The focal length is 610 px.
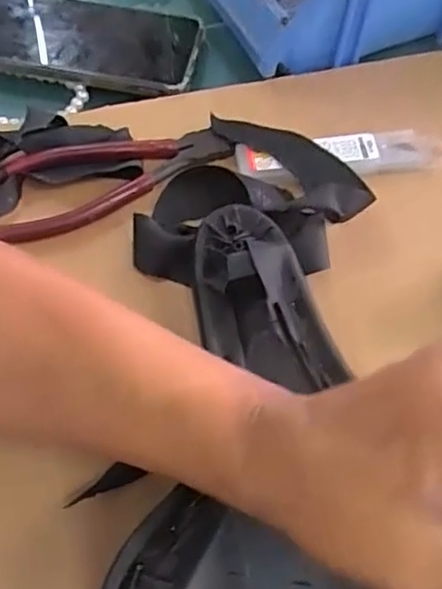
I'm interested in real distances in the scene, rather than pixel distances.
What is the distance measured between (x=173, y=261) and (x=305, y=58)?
0.177 m

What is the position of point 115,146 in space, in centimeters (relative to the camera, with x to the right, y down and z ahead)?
(-6.0, -8.4, 35.0)

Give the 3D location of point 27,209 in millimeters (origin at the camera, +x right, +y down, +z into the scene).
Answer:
(-107, -47, 338)

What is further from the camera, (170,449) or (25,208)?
(25,208)

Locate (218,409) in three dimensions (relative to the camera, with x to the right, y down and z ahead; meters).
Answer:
(-0.001, 0.038, 0.204)

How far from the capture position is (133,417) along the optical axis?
0.692 ft

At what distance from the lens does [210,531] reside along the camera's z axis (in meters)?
0.223

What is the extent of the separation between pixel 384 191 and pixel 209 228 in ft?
0.382

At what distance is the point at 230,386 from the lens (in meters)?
0.215

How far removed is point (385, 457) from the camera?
0.162m

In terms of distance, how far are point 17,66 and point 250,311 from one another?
0.234 metres

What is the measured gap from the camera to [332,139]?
36.0 cm

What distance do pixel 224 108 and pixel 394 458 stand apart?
0.270 m

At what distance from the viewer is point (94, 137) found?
35.8 centimetres

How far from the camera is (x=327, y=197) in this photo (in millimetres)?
312

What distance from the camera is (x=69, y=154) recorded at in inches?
13.56

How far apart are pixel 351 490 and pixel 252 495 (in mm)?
37

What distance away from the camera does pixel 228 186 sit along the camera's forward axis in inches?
13.02

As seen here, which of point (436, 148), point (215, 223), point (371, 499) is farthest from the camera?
point (436, 148)

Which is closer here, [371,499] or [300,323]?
[371,499]

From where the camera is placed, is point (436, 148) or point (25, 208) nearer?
point (25, 208)

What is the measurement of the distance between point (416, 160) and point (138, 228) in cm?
16.8

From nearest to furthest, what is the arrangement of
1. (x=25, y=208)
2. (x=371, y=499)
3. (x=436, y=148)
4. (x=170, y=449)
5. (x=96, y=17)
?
(x=371, y=499) → (x=170, y=449) → (x=25, y=208) → (x=436, y=148) → (x=96, y=17)
